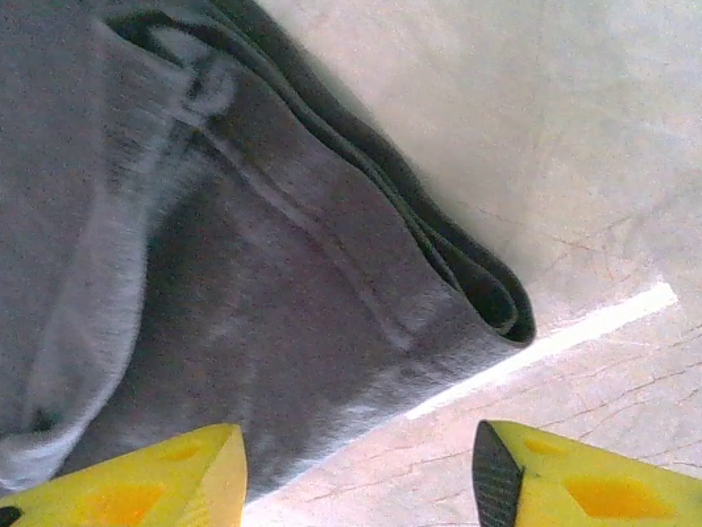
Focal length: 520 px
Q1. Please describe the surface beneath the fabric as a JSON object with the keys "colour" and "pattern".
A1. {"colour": "pale beige", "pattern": "thin, darker vein-like lines"}

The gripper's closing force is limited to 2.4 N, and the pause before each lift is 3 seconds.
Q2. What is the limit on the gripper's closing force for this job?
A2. The gripper's closing force is limited to 2.4 N.

Q3. Given 60 mm, is the shirt at (266, 253) nearer the camera than that? (Y/N)
A3. N.

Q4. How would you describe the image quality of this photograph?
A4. The image is somewhat grainy and soft, with visible noise.

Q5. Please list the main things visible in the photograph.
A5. Dark grey fabric, yellow gripper fingers, pale surface

Q6. How far is it from the spot at pixel (553, 124) over to the shirt at (266, 253)? I need it in mm. Leave out the unit.
A6. 75

Q7. From the camera's point of view, is the spot at pixel (585, 381) or the spot at pixel (532, 438) farther away?
A7. spot at pixel (585, 381)

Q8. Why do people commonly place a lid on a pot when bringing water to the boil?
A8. A lid retains heat, so the water boils sooner.

